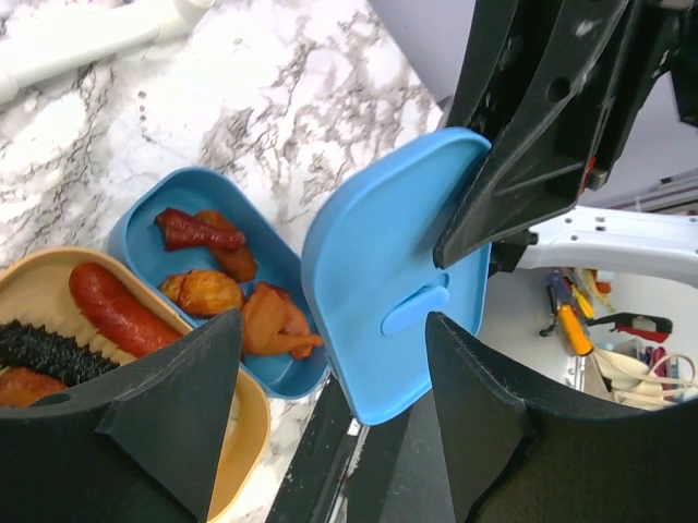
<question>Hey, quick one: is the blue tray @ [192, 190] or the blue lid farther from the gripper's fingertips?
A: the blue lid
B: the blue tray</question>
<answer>B</answer>
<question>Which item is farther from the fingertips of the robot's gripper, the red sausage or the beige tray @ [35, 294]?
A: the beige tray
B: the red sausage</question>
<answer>A</answer>
